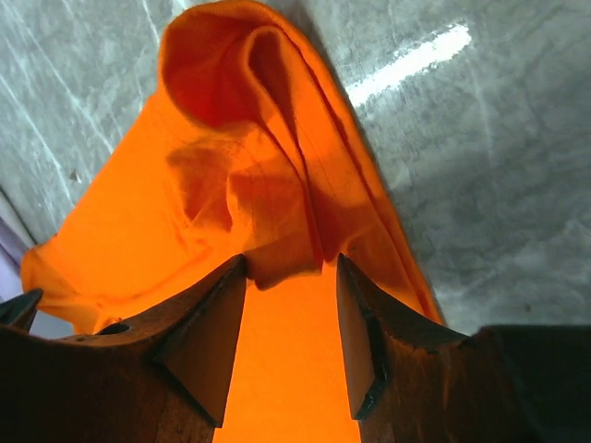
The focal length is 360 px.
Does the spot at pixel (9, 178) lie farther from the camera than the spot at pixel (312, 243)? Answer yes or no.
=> yes
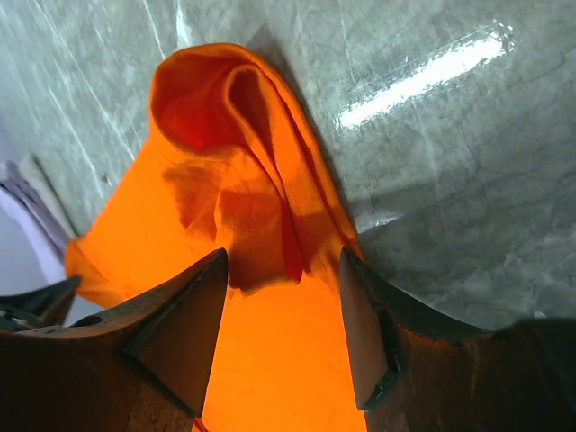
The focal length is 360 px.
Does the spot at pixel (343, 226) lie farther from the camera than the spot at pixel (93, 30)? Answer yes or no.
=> no
